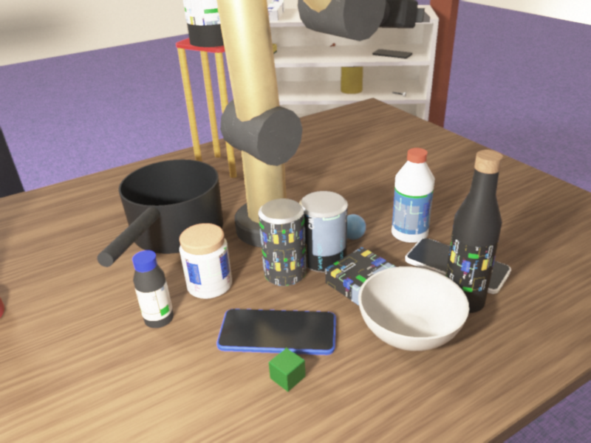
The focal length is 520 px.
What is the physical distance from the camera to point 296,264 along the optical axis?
77.7 cm

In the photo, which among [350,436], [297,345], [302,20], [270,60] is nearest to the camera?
[350,436]

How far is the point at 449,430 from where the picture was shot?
57.9 cm

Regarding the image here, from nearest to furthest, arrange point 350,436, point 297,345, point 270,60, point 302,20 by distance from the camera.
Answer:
point 350,436 < point 297,345 < point 270,60 < point 302,20

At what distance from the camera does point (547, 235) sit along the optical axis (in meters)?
0.880

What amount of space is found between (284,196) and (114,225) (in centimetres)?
33.2

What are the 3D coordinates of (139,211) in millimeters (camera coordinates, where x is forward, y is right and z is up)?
(840, -251, 16)

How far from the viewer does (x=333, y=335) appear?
2.282ft

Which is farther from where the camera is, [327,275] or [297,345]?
[327,275]

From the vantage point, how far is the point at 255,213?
878 mm

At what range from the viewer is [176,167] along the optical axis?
3.198ft

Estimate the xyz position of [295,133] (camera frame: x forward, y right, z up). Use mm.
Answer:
(810, -1, 138)

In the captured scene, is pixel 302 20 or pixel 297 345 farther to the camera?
pixel 302 20

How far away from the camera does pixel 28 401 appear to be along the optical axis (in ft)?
2.085

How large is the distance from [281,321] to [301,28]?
5.590 ft

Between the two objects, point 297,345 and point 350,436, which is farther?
point 297,345

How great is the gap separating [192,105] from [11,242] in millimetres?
426

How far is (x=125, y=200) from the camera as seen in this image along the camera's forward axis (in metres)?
0.848

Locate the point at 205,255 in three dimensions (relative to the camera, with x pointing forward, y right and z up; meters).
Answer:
(0.737, -0.127, -0.048)

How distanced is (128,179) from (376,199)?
18.13 inches

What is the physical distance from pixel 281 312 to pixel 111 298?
10.39 inches

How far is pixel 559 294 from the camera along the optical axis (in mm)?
758

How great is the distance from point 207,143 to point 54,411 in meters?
0.760
